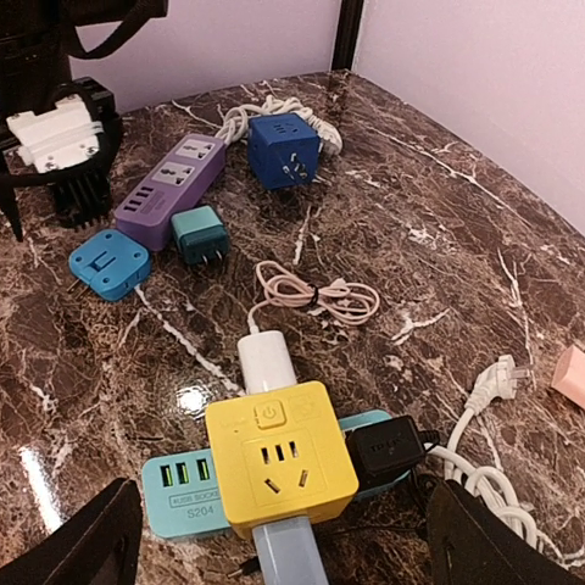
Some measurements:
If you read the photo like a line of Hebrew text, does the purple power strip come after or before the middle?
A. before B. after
B. after
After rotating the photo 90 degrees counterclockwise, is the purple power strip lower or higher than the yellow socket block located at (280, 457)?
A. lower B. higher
A. lower
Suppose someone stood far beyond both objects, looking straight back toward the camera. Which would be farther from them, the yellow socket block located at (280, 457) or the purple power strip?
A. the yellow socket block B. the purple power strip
A. the yellow socket block
